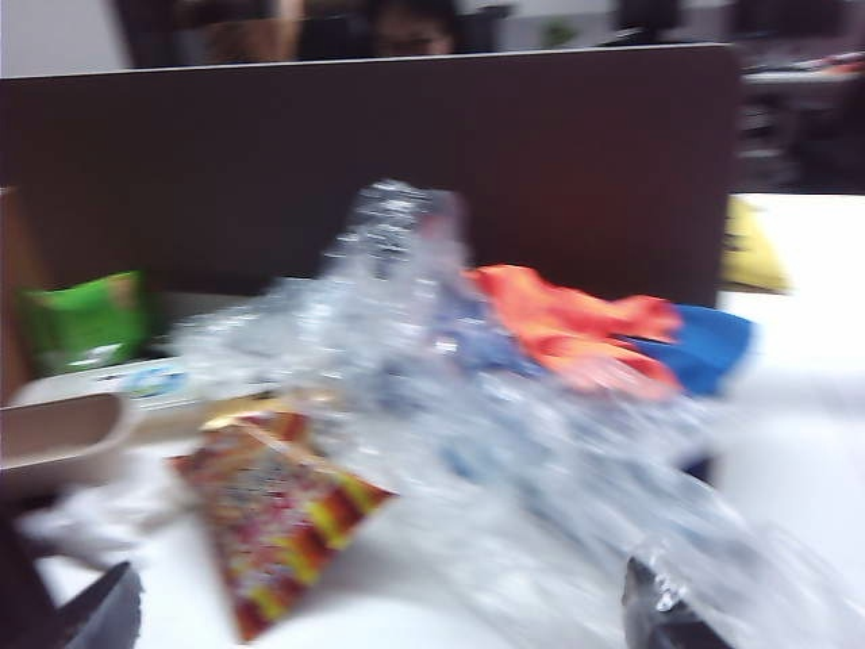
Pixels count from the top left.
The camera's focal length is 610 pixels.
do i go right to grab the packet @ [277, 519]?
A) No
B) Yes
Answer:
A
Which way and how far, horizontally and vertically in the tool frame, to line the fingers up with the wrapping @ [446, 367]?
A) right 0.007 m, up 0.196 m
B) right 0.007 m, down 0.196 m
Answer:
B
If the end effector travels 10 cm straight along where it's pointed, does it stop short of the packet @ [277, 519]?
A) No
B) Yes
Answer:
B
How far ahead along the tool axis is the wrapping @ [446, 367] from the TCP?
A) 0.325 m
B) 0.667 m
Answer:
A
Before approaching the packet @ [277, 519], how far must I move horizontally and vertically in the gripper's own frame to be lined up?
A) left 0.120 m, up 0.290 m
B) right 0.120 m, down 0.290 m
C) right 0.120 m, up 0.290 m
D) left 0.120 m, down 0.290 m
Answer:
D
